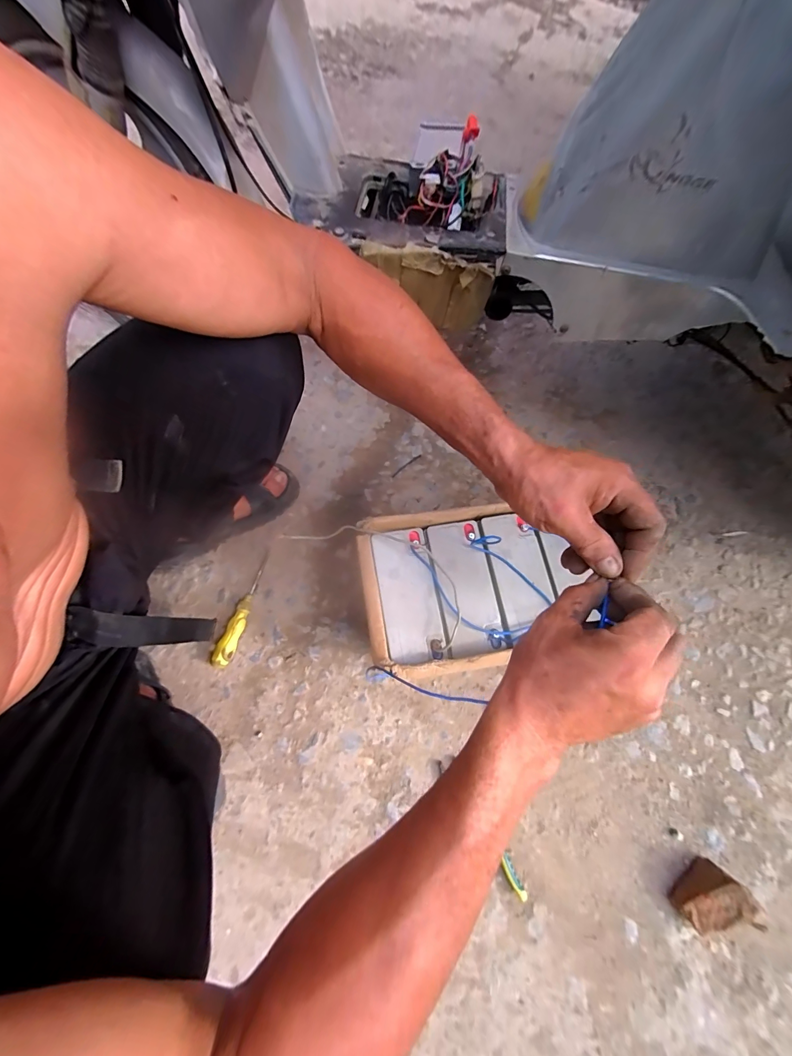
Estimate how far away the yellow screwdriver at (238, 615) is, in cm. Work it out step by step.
Edges: (270, 549), (212, 666)
Real size across the view ~ 22.4 cm
Size in pixels = sqrt((270 - 212)**2 + (666 - 549)**2) = 131 px
Focal length ~ 360 px
Distance from the camera = focal length * real size / size in pixels = 360 * 22.4 / 131 = 61.6 cm
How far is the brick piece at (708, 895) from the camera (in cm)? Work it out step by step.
Edges: (685, 866), (755, 923)
Real size across the view ~ 12.6 cm
Size in pixels = sqrt((755 - 685)**2 + (923 - 866)**2) = 90 px
Distance from the camera = focal length * real size / size in pixels = 360 * 12.6 / 90 = 50.4 cm
